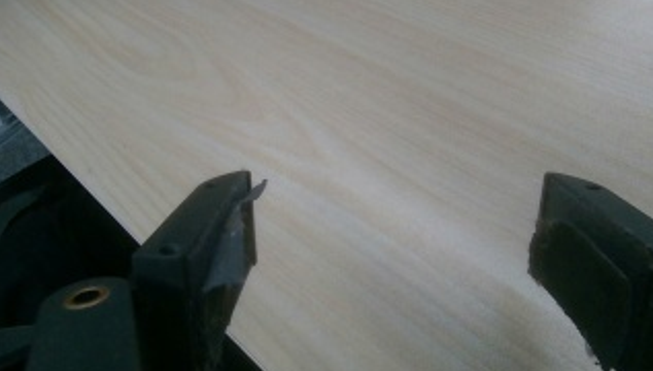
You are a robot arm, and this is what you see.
> Estimate the distance between the camera and pixel <359, 54>.
Looks like 18.5 centimeters.
> which is deeper pixel <81, 36> or pixel <410, 238>
Pixel <81, 36> is further away.
> So how far is pixel <81, 36> from pixel <522, 5>?
approx 21.6 centimeters
> camera to pixel <518, 233> distance pls
I'd estimate 13.2 centimeters.
> Measured from the camera, is pixel <396, 223> farther than pixel <217, 258>?
yes
> Give the depth of pixel <522, 5> relative to the camera.
Depth: 17.9 centimeters.
